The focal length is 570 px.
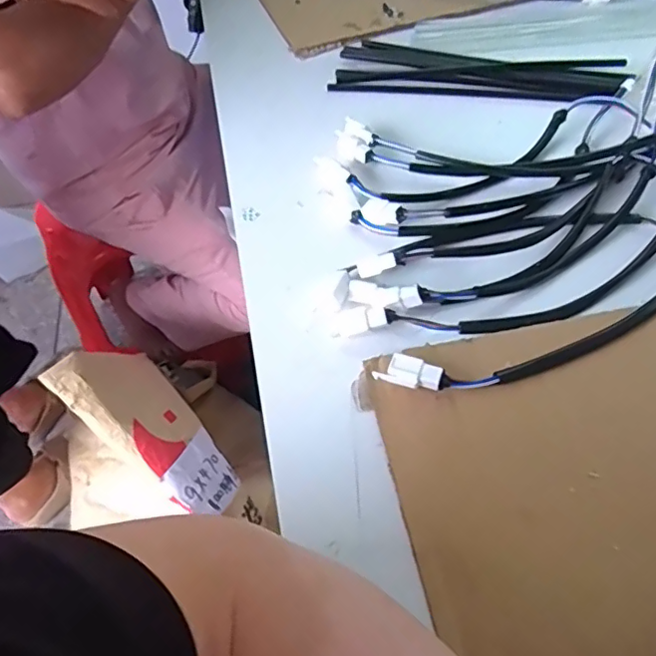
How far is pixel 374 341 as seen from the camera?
35.6 cm

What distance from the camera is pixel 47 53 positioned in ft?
1.849

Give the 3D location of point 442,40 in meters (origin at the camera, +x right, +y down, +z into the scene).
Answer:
(0.118, -0.297, 0.585)

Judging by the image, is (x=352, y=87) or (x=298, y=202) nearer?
(x=298, y=202)

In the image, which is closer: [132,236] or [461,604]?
[461,604]

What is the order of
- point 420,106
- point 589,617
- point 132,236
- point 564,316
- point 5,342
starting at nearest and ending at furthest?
point 589,617, point 564,316, point 420,106, point 132,236, point 5,342

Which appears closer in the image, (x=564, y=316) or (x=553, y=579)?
(x=553, y=579)

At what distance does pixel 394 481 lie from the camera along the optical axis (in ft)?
1.007

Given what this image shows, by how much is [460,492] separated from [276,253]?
0.216 metres

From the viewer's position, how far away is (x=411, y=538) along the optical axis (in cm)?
28.8

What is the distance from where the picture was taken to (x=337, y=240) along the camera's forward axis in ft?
1.396

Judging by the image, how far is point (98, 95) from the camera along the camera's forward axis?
2.554 feet

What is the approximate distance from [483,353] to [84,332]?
1002mm

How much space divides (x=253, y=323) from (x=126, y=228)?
1.950 ft

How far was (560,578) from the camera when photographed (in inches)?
10.50

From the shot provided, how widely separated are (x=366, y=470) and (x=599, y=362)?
154 mm

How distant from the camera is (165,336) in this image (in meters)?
1.161

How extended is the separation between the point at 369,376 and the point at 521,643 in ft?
0.508

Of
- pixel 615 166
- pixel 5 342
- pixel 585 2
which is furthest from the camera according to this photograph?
pixel 5 342

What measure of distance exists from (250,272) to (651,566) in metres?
0.294

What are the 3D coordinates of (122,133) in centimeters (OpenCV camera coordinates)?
(-30.2, -28.6, 83.2)

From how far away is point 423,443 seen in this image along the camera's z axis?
317 millimetres

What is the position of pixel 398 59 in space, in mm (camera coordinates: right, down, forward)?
(71, -271, 573)
